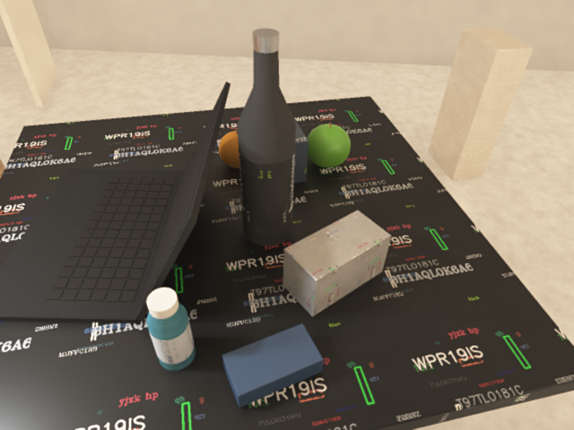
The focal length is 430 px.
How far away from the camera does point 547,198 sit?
1926mm

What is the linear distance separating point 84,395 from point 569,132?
2.700 metres

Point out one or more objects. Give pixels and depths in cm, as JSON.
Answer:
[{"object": "box", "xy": [334, 261], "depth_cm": 52.7}, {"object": "block", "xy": [272, 364], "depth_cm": 47.1}, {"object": "bottle", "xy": [266, 149], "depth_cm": 53.1}]

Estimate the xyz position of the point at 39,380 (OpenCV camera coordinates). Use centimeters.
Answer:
(-28.0, 18.7, 48.0)

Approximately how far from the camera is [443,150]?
2.040 metres

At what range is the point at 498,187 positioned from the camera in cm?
197.7

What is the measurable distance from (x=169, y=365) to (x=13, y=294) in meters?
0.242

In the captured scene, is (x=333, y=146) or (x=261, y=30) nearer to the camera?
(x=261, y=30)

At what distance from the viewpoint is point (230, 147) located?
29.55 inches

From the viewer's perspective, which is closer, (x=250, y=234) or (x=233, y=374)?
(x=233, y=374)

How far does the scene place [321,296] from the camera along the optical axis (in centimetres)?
53.5

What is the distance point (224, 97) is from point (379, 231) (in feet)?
0.956

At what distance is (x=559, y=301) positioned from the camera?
1.493 m

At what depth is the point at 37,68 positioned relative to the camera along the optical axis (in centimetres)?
243.1

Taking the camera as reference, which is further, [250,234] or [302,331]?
[250,234]

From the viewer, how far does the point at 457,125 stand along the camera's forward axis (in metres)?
1.902

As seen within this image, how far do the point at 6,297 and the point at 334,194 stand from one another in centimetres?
50.5

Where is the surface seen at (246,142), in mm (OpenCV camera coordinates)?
(-51, -91, 536)
